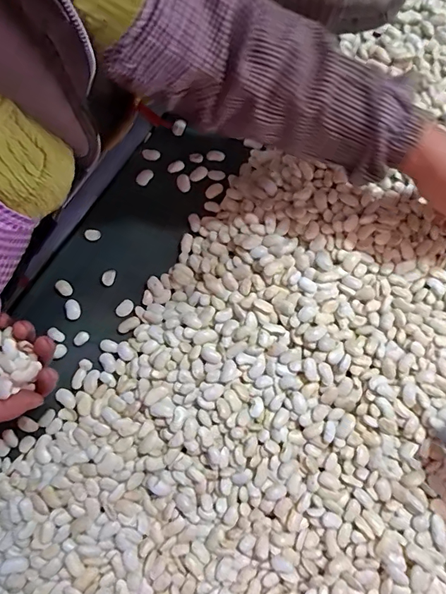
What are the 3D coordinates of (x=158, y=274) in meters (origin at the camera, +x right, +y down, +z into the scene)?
(-0.067, -0.024, 0.450)

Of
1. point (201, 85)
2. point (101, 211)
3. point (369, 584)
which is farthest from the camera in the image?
point (101, 211)

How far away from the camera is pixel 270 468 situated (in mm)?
403

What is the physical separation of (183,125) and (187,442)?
33.3 centimetres

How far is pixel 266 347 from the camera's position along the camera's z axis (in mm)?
422

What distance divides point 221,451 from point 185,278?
171 millimetres

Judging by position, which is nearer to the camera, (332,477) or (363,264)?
(332,477)

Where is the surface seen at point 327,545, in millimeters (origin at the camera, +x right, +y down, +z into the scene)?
(94, 222, 386)

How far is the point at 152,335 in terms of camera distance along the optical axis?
0.432m

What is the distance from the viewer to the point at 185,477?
15.84 inches

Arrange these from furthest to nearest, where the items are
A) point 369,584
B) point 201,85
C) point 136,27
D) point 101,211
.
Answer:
point 101,211
point 369,584
point 201,85
point 136,27

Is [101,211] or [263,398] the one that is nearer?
[263,398]

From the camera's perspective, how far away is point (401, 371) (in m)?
0.419

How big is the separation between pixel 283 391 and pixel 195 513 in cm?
13.9

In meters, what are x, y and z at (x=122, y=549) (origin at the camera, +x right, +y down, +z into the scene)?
(-0.090, 0.226, 0.386)

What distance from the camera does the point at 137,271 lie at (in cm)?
45.1

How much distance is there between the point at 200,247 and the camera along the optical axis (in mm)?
453

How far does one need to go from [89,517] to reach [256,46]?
1.352ft

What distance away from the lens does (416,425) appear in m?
0.404

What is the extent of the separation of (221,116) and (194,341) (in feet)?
0.674

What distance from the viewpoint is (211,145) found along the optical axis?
481mm

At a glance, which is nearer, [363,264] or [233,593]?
[233,593]

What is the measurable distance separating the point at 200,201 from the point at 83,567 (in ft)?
1.193
